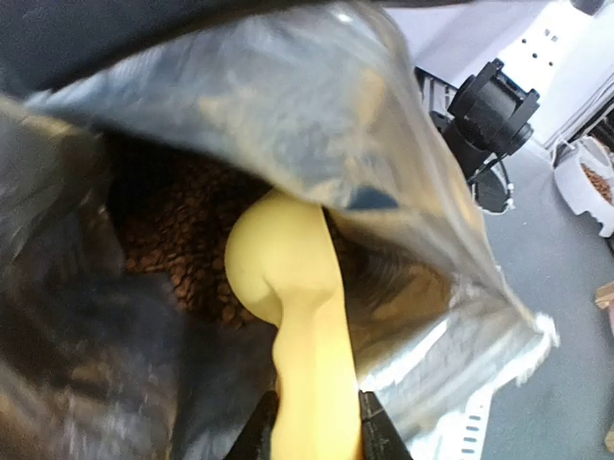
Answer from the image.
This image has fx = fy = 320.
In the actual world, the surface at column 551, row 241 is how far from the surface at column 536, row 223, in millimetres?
Approx. 36 millimetres
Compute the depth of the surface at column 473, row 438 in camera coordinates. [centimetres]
Approx. 23.8 centimetres
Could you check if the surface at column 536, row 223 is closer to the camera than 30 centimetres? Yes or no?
No
